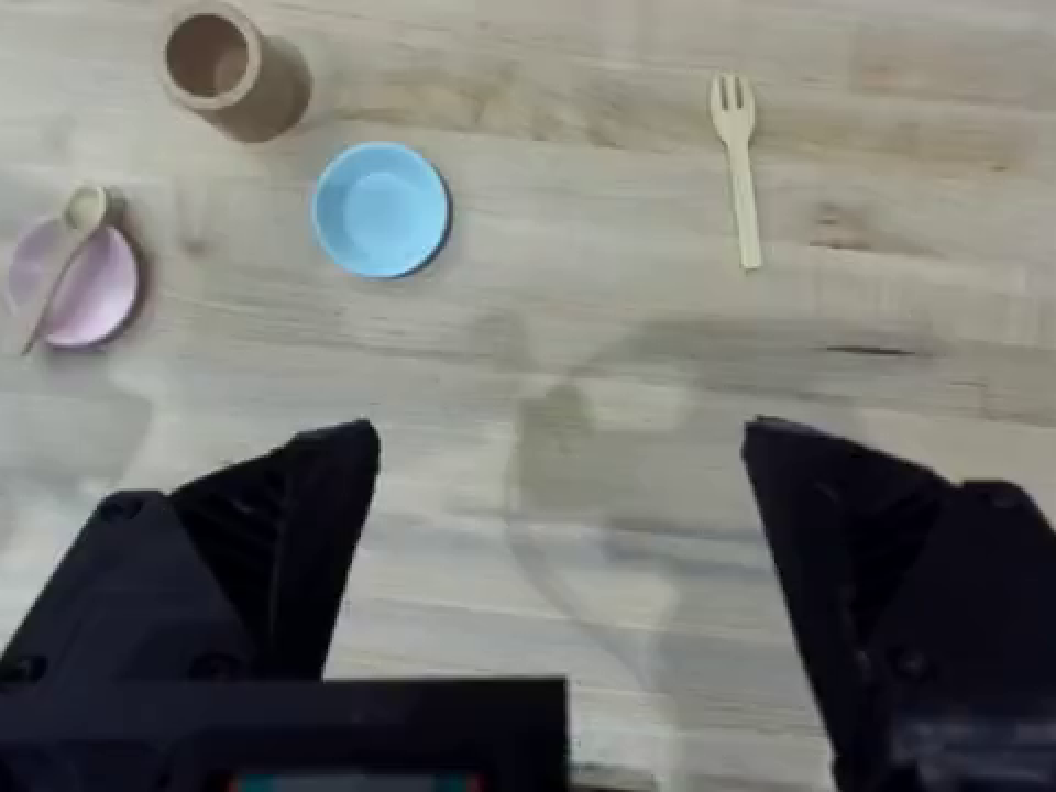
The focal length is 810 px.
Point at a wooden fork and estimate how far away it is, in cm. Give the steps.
Location: (733, 100)
Edges: (730, 75), (739, 253)
Apparent size = √((739 − 730)² + (253 − 75)²) = 178 px
Actual size ≈ 10.6 cm
Depth = focal length × actual size / apparent size = 810 × 10.6 / 178 = 48.2 cm
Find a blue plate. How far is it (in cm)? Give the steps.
Location: (381, 194)
Edges: (313, 210), (447, 210)
Apparent size = 447 − 313 = 134 px
Actual size ≈ 7.9 cm
Depth = focal length × actual size / apparent size = 810 × 7.9 / 134 = 47.8 cm
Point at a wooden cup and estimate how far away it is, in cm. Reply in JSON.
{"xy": [234, 73], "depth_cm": 46.2}
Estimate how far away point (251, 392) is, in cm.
48.7
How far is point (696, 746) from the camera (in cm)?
48.9
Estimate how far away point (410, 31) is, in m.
0.480
